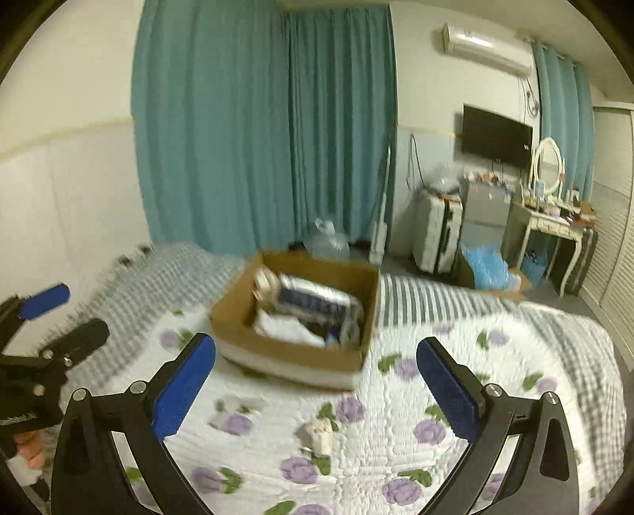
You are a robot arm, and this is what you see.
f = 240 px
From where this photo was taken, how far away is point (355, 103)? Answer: approx. 171.6 centimeters
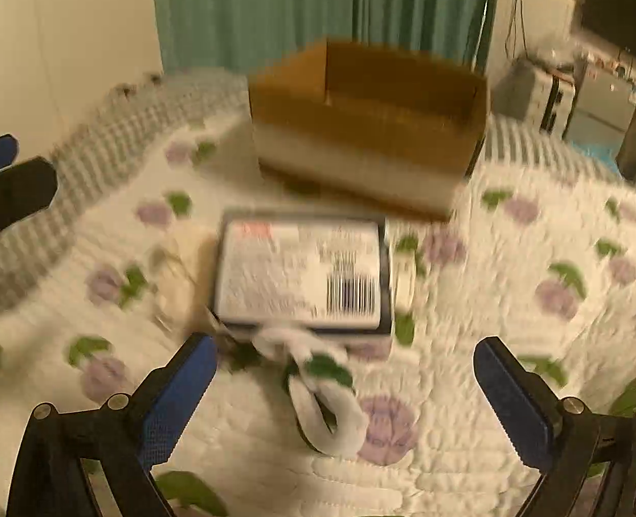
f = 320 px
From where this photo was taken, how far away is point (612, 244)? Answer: approx. 24.0 centimeters
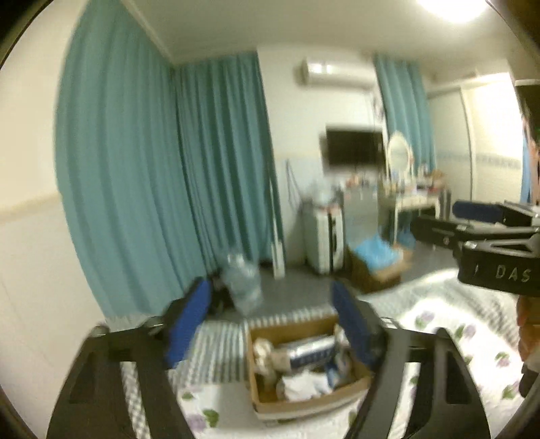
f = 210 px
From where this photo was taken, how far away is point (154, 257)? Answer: approx. 113.8 centimeters
